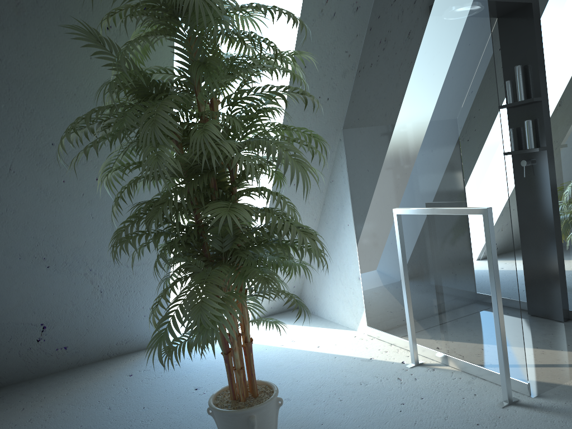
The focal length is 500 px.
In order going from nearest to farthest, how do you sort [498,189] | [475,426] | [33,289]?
[475,426] → [498,189] → [33,289]

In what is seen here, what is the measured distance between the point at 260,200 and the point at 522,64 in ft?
6.12

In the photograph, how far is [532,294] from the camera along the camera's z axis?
321 cm

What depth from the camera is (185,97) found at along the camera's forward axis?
1.69 metres

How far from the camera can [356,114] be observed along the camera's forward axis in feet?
9.93

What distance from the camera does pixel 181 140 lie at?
6.37 feet

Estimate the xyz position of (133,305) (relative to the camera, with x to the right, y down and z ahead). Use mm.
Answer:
(-1024, 615, 3333)

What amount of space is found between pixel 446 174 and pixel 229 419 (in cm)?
150

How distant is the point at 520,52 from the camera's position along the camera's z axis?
9.90 ft

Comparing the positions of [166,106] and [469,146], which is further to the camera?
[469,146]

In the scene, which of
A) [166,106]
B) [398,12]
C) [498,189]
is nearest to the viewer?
[166,106]

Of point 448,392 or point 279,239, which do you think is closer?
point 279,239

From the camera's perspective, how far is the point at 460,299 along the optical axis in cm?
248

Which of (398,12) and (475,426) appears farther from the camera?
(398,12)

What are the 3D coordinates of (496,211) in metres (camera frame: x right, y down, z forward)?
(0.93, -0.01, 2.19)

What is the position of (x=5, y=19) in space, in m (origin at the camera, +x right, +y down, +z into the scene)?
(-1.15, -0.80, 2.03)

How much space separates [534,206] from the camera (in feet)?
10.1

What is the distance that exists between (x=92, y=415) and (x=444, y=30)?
103 inches

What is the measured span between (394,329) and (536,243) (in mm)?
1062

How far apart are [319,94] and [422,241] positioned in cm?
105

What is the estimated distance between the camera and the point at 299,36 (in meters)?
2.66

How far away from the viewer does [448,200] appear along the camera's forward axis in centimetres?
244

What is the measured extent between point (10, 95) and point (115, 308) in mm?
1573
